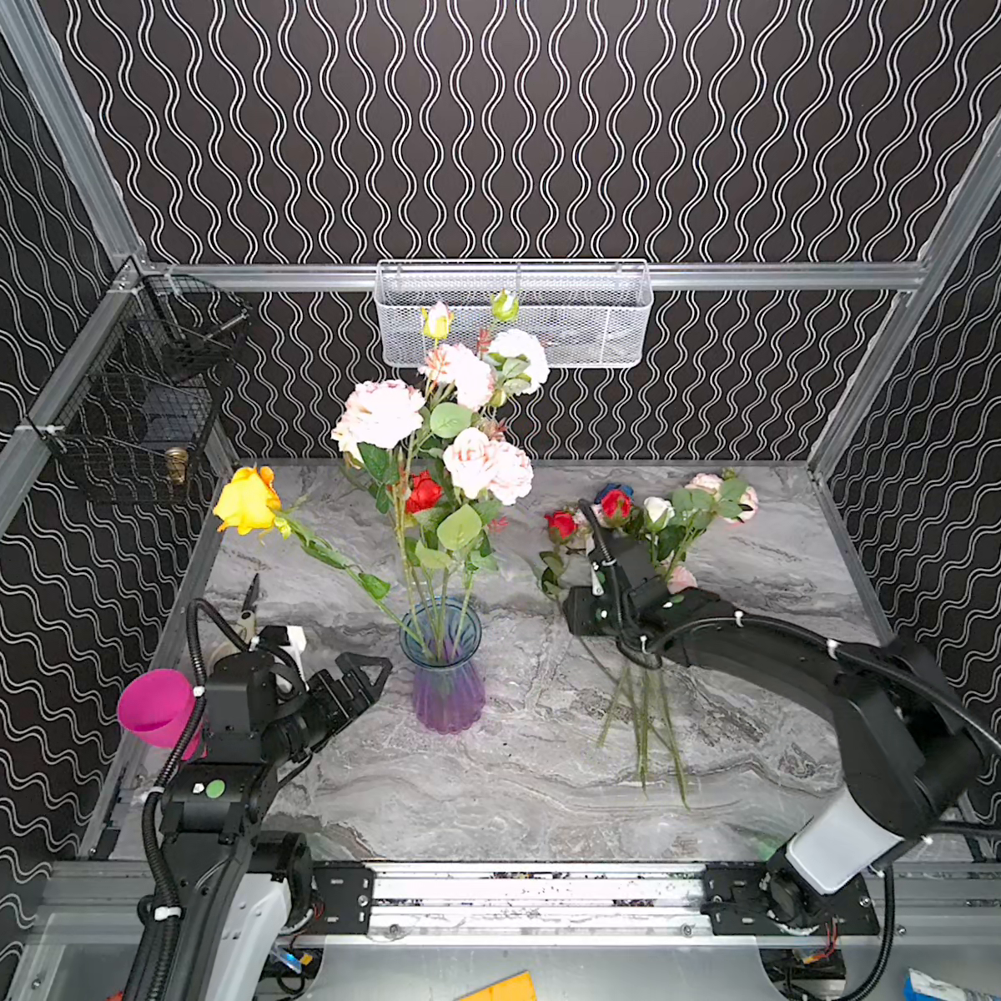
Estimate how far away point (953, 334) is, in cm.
91.3
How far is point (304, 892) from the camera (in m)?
0.677
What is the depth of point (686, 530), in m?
1.067
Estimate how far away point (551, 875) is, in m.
0.786
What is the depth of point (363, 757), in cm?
87.0
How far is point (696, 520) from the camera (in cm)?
107.2
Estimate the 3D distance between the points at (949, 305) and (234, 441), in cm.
123.6
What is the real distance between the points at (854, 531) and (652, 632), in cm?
69.4
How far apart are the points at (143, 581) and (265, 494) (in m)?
0.483
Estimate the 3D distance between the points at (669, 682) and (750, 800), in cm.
18.5
